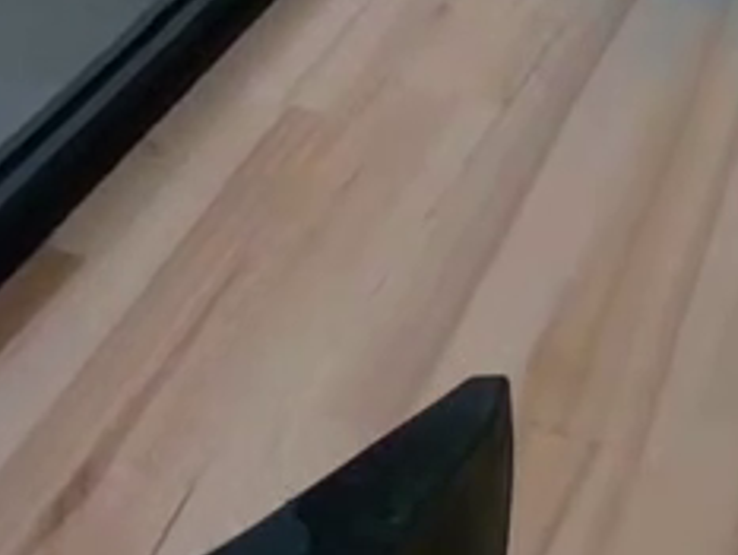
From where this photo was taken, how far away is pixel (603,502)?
about 233 mm
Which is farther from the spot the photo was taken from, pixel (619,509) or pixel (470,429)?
pixel (619,509)
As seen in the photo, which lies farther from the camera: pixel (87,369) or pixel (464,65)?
pixel (464,65)
